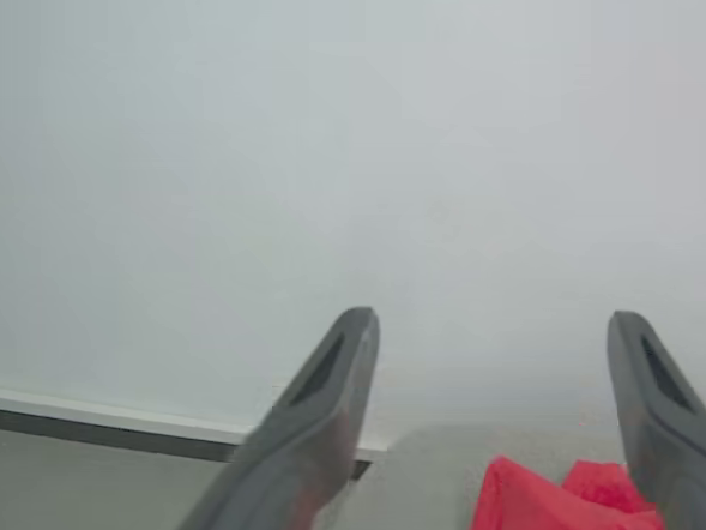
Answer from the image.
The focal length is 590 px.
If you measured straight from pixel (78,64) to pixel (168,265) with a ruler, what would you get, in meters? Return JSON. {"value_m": 0.218}
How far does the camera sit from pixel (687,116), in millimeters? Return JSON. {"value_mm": 496}
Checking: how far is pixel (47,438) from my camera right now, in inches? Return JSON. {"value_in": 35.2}
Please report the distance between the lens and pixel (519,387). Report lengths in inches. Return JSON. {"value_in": 27.3}
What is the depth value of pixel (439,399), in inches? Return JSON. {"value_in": 28.8}
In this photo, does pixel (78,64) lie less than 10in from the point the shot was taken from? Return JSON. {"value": false}
